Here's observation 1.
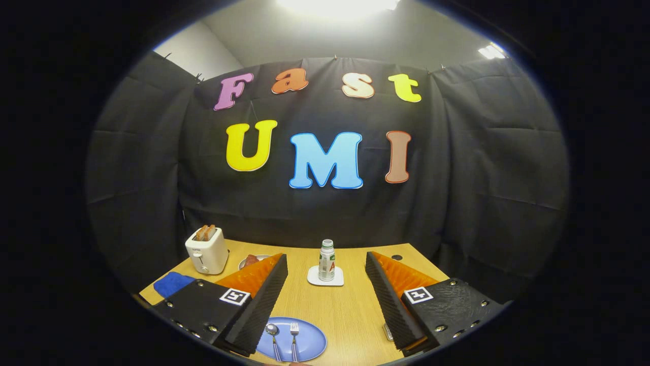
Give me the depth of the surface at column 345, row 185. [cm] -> 78
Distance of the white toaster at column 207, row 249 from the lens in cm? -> 43
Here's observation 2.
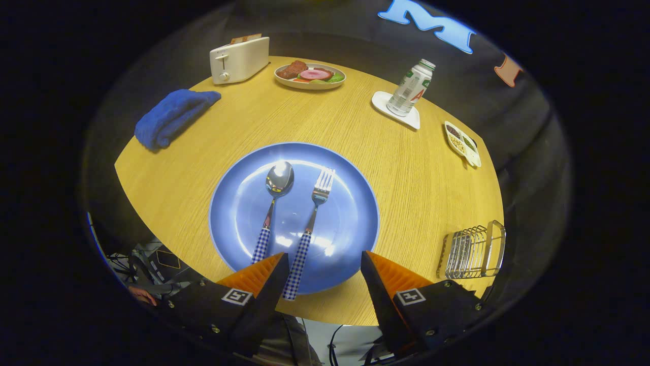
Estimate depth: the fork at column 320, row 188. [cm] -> 21
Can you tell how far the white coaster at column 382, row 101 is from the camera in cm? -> 36
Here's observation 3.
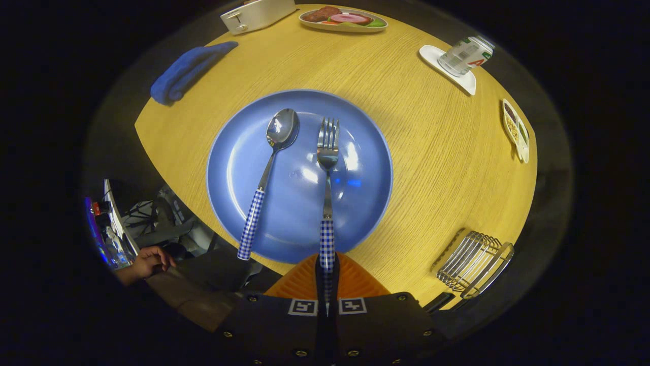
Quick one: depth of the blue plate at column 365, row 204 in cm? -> 17
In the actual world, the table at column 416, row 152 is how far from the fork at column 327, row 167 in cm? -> 11
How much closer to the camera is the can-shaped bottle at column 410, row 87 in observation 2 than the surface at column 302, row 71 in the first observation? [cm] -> 46
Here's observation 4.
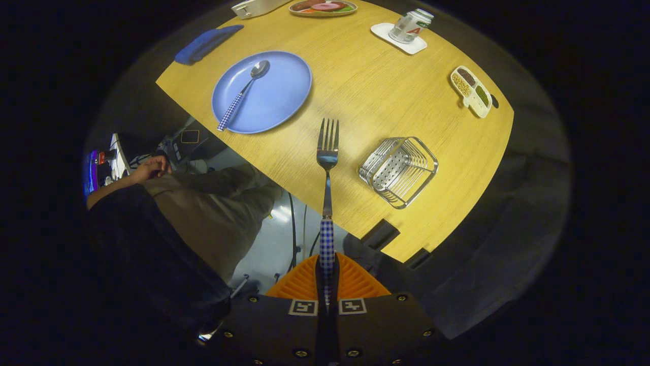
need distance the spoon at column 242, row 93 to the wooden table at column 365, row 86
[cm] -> 23
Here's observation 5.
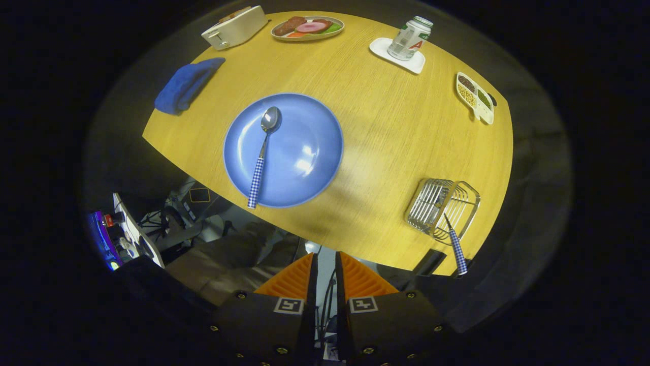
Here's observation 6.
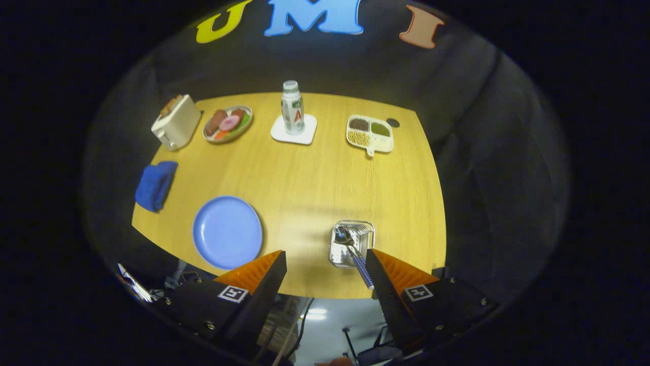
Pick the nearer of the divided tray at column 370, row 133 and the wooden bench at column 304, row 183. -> wooden bench
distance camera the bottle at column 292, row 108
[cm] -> 38
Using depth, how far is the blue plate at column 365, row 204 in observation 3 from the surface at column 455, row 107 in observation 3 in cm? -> 24
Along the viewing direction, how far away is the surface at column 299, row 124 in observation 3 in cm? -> 17
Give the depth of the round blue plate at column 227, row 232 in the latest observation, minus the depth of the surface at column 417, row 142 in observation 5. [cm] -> 8
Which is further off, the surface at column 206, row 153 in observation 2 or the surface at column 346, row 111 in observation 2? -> surface at column 346, row 111 in observation 2
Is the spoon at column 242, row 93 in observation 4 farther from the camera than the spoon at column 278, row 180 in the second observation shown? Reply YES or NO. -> YES
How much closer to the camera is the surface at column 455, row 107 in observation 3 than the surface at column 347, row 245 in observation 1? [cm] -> 66
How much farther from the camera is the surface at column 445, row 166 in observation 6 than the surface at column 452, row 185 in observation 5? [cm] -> 39
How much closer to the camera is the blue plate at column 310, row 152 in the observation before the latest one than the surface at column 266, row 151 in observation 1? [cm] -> 51
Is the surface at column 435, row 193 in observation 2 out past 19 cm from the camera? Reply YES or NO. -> YES
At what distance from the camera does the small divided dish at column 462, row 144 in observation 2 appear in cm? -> 35
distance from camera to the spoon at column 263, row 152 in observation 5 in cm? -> 25
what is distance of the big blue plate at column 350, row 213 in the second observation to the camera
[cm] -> 20
